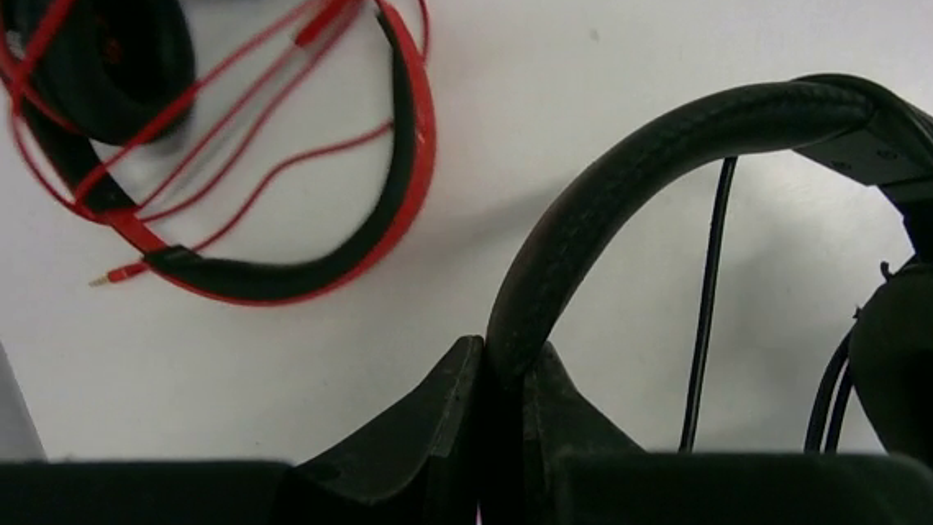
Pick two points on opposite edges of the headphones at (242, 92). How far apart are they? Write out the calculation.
True span ~ 17.1 cm
Opposite edges: (10, 92), (430, 92)
Apparent span = 430 - 10 = 420 px
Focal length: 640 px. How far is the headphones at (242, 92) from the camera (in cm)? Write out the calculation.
Depth = focal length * true span / apparent span = 640 * 17.1 / 420 = 26.1 cm
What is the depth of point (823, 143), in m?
0.166
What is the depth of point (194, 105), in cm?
32.3
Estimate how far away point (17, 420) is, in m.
0.367
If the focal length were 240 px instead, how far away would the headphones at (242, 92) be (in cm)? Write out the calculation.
Depth = focal length * true span / apparent span = 240 * 17.1 / 420 = 9.8 cm
